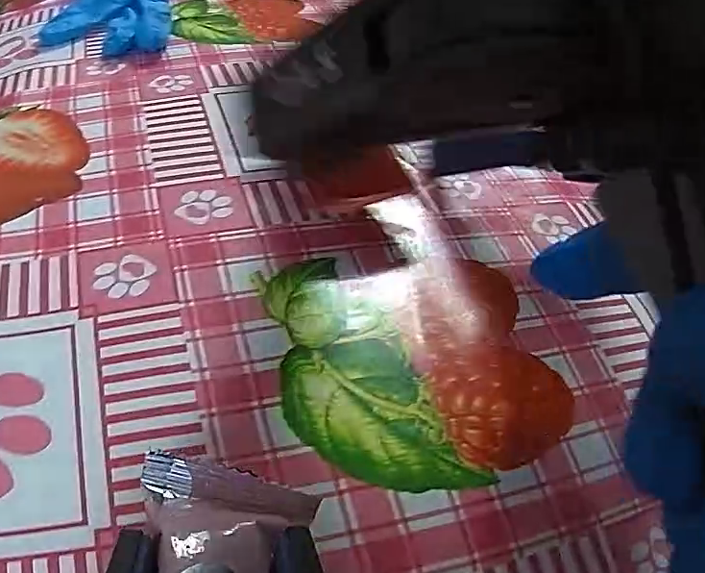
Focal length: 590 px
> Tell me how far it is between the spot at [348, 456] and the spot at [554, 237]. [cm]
12.3
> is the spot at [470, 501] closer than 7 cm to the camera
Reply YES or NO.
NO
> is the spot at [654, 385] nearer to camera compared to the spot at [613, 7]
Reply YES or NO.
NO
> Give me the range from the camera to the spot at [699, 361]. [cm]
8.4
